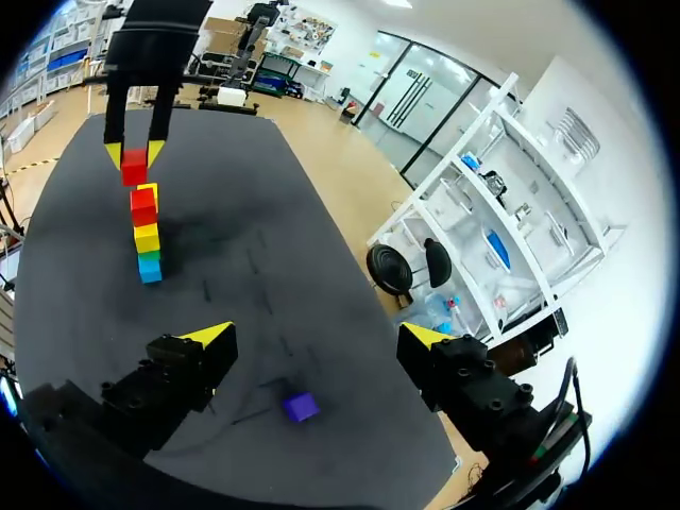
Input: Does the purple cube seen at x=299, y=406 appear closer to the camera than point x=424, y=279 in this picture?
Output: Yep
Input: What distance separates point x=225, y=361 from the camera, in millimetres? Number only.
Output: 80
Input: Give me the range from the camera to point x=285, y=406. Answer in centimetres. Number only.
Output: 23.0
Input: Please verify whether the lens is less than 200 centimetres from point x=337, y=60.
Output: Nope
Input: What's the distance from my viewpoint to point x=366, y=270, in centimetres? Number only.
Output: 158.0
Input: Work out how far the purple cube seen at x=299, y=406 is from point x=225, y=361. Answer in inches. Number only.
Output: 7.7
